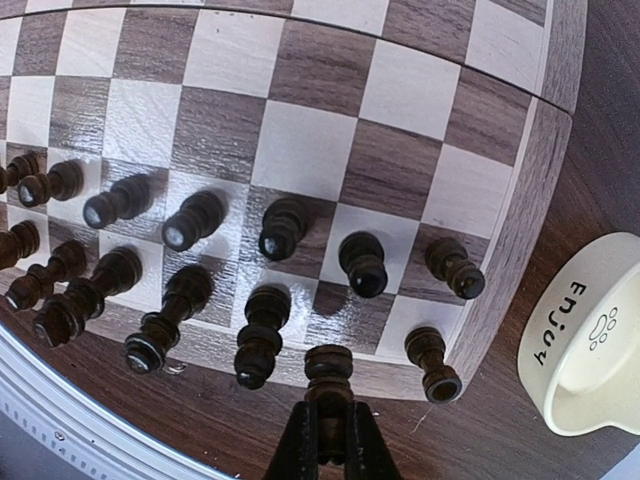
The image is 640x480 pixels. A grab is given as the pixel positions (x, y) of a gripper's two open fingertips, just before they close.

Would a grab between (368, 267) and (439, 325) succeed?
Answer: No

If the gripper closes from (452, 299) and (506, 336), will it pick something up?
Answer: No

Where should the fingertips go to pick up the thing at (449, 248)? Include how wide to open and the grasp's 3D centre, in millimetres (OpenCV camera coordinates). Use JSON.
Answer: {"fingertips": [[409, 294], [484, 224]], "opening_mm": 37, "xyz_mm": [44, 8, 116]}

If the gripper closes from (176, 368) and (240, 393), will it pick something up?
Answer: No

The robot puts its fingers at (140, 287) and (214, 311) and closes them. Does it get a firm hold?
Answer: Yes

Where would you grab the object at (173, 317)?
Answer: [[175, 354], [178, 256]]

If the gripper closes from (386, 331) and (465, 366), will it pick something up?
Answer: Yes

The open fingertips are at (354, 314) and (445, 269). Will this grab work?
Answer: No

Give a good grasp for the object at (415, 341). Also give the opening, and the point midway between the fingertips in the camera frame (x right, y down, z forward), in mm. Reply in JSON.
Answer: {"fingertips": [[386, 370], [467, 331]], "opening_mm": 37, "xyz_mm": [41, 46, 127]}

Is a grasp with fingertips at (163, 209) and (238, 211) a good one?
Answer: Yes

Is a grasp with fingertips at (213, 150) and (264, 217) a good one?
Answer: No

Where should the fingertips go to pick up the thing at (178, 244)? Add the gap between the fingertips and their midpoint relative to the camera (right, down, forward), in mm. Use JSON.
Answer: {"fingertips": [[170, 173], [234, 258]], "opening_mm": 36, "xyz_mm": [-41, -7, 109]}

